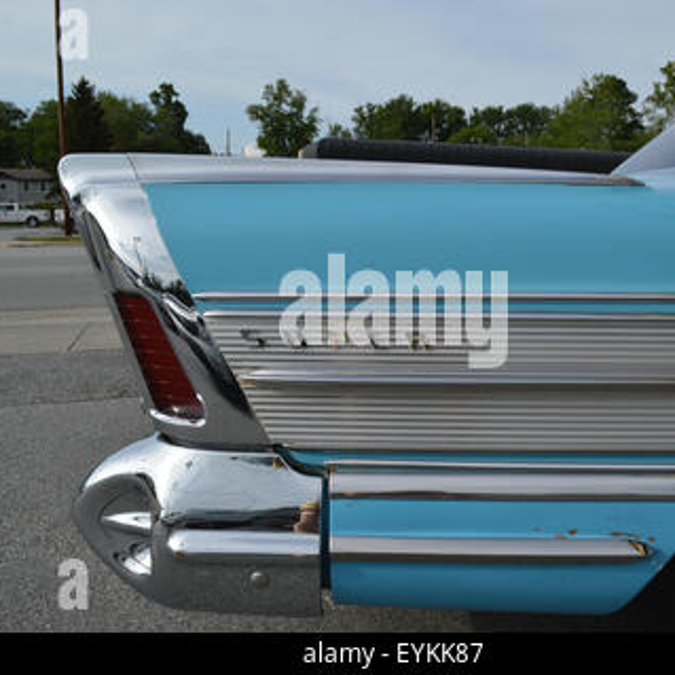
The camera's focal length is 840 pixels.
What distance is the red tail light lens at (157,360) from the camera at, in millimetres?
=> 1652
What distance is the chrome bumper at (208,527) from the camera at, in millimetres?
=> 1603
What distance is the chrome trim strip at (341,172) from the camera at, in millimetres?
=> 1710
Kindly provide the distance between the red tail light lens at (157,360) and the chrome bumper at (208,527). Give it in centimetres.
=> 34.2
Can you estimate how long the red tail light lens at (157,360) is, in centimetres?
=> 28.8
